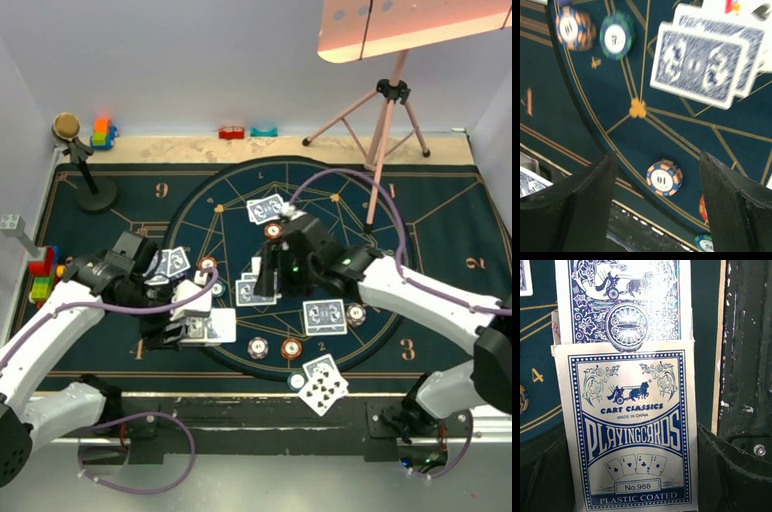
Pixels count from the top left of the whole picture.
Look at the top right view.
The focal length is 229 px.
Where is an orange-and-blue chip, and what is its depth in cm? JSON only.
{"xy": [664, 177], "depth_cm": 25.8}
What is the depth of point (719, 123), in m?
0.229
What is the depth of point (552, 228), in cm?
6.4
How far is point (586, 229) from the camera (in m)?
0.092
